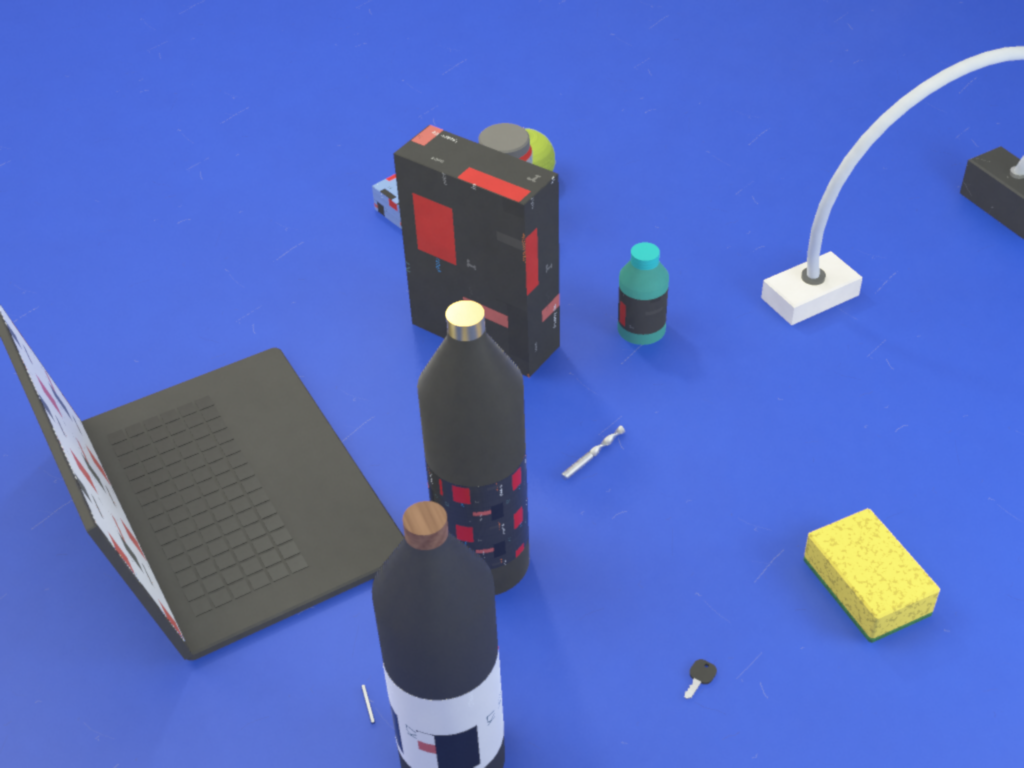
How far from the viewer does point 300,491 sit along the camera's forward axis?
1340 mm

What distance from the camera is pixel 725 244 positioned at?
5.283 ft

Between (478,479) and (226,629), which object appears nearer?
(478,479)

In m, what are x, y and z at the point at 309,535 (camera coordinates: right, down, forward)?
(-0.193, 0.144, 1.300)

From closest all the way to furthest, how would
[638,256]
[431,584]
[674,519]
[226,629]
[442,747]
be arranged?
[431,584]
[442,747]
[226,629]
[674,519]
[638,256]

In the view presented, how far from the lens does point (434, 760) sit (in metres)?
1.064

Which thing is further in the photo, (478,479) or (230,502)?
(230,502)

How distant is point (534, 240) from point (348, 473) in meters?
0.295

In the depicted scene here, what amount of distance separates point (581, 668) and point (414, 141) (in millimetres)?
549

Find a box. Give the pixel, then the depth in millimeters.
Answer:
(481,241), 1368 millimeters

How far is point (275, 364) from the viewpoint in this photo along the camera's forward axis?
4.824 ft

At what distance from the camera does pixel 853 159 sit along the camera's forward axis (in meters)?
1.382

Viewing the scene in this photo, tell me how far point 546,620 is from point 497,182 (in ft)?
1.382

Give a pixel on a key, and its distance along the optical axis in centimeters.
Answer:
(700, 675), 118.7 centimeters

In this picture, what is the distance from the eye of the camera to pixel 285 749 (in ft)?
3.778

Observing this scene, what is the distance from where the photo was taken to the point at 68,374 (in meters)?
1.487

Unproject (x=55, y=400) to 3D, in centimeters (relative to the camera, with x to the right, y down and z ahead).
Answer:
(-42.8, 1.5, 128.0)

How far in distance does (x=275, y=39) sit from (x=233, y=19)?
92 millimetres

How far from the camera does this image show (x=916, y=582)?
120.6 centimetres
